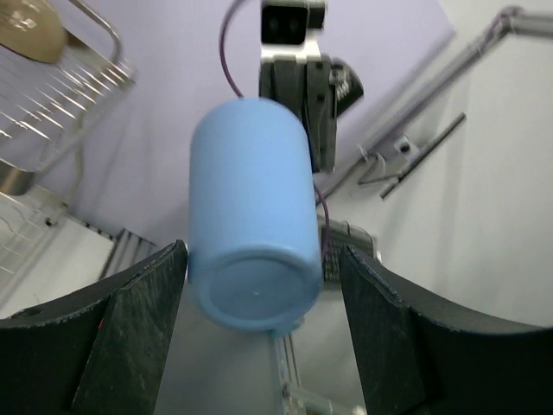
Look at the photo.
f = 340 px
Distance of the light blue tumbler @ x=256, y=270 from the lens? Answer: around 5.7 inches
